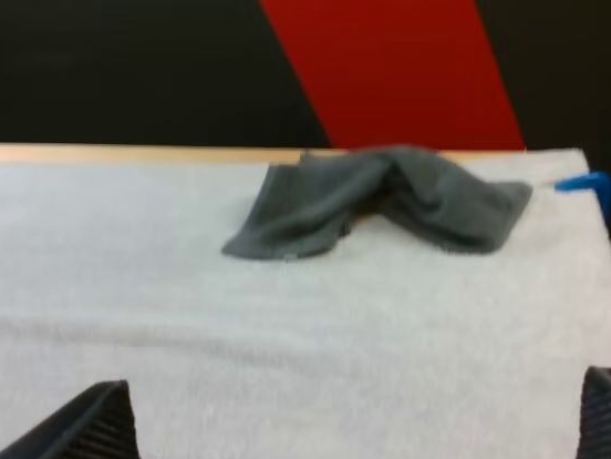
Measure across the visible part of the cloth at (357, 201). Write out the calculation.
Real size ≈ 26.3 cm
Opposite edges: (253, 205), (529, 196)
Size in the image = √((529 - 253)² + (205 - 196)²) = 276 px
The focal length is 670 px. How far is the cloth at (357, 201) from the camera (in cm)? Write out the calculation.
Distance from the camera = focal length · real size / size in the image = 670 · 26.3 / 276 = 63.8 cm
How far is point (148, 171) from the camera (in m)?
0.76
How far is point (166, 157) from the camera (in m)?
0.78
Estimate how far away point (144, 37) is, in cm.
99.8
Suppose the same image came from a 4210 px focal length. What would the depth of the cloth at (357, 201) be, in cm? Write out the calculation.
Distance from the camera = focal length · real size / size in the image = 4210 · 26.3 / 276 = 401.2 cm
